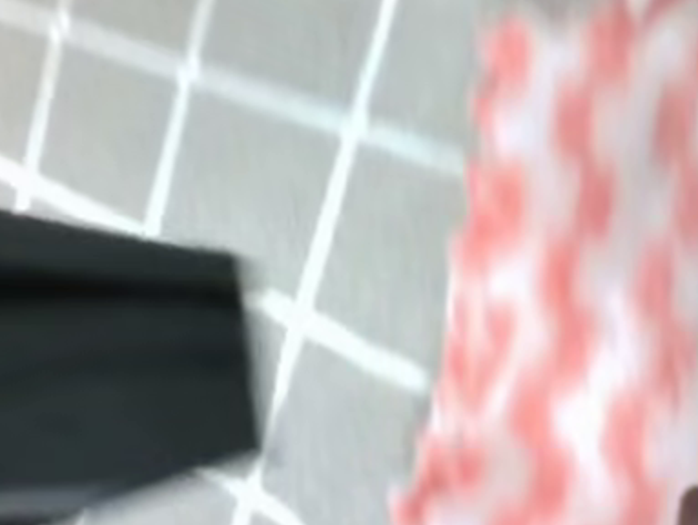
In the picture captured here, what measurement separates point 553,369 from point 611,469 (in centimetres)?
2.0

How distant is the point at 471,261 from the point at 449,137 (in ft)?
0.076

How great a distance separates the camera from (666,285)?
179 millimetres

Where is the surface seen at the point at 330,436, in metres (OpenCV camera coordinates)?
(-0.004, 0.036, 0.226)

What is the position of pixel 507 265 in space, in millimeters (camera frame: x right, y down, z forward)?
(28, 1, 199)

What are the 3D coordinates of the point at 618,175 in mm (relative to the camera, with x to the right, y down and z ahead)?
(44, -14, 185)

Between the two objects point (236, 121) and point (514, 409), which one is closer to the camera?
point (514, 409)

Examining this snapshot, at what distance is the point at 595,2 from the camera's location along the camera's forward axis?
0.188 m

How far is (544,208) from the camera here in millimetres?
194

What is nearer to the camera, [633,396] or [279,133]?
[633,396]

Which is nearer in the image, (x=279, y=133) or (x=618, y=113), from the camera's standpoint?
(x=618, y=113)

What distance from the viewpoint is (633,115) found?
0.602ft

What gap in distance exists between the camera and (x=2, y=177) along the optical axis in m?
0.305

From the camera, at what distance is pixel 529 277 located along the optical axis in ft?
0.643

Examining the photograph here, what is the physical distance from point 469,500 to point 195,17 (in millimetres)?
124

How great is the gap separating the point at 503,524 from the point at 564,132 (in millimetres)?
70

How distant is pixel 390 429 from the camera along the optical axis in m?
0.216

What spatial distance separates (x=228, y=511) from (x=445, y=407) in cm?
6.6

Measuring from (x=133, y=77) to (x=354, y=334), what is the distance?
9.0 cm

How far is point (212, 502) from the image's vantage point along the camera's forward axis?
25.0cm

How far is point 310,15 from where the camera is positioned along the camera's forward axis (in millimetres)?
229
